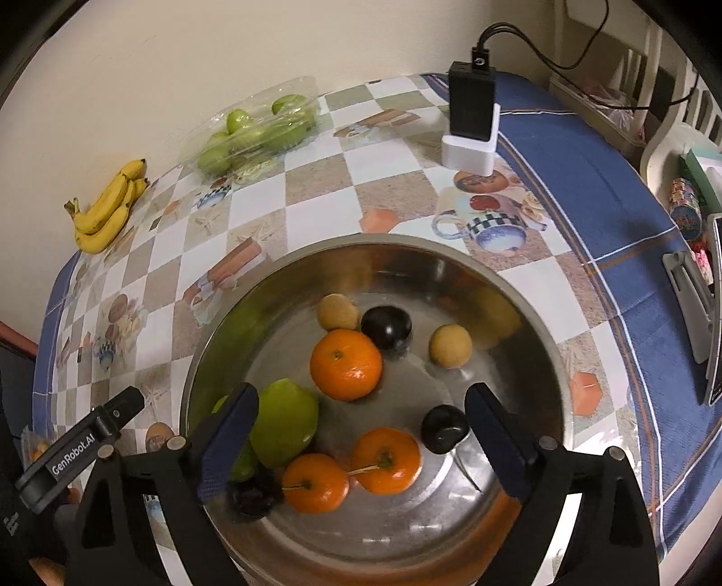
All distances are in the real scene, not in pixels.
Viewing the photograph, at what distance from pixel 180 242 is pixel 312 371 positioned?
0.25 metres

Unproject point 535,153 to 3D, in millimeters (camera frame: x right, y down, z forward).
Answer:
(186, -166, 215)

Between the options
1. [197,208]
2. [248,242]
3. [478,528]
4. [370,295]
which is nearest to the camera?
[478,528]

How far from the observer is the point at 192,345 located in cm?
20.9

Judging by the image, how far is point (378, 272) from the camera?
0.587ft

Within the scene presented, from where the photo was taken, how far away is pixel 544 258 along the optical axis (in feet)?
0.56

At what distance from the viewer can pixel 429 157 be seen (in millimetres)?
235

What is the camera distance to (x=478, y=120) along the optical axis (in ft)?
0.57

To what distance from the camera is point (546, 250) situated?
0.569 ft

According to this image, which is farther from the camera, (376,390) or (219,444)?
(376,390)

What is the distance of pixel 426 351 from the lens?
166 millimetres

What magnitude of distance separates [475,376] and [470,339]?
0.081 feet

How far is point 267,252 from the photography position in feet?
0.74

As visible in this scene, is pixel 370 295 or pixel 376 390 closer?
pixel 376 390

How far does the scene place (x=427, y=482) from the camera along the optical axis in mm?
136

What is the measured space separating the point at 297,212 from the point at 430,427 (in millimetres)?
206

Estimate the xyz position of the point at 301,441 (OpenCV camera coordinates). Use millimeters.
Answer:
(-32, 73, 138)

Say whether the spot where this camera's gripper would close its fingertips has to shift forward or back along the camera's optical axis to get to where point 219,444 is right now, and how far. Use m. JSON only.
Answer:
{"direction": "back", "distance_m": 0.058}

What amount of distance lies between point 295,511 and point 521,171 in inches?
13.22

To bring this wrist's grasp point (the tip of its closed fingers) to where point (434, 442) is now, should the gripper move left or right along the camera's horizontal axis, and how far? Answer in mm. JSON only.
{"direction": "right", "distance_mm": 38}

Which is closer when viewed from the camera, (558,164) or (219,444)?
(219,444)

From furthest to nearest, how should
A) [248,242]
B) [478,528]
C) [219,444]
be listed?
1. [248,242]
2. [478,528]
3. [219,444]

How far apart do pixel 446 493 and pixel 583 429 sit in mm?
97

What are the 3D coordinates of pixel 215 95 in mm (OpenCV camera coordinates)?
(-232, -345, 298)

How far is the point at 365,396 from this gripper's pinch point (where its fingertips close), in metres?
0.04

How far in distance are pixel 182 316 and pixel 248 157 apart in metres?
0.21

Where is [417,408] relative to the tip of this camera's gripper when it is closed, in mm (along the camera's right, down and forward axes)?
(33, 22, 26)
